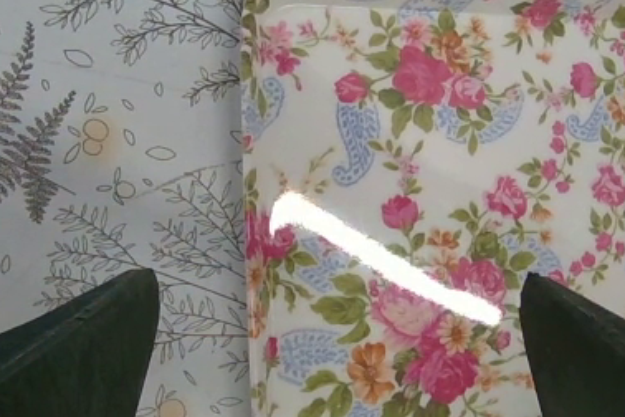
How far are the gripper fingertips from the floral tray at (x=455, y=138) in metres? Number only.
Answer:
0.142
